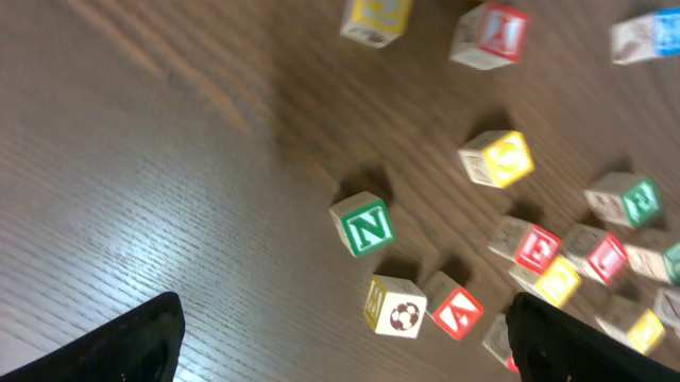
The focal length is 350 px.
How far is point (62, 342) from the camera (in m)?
0.209
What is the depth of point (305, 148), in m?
0.225
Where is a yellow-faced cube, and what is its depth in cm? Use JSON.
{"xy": [496, 159], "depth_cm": 22.5}
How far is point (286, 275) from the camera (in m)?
0.236
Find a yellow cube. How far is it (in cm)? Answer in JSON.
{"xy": [376, 17], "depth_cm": 19.3}
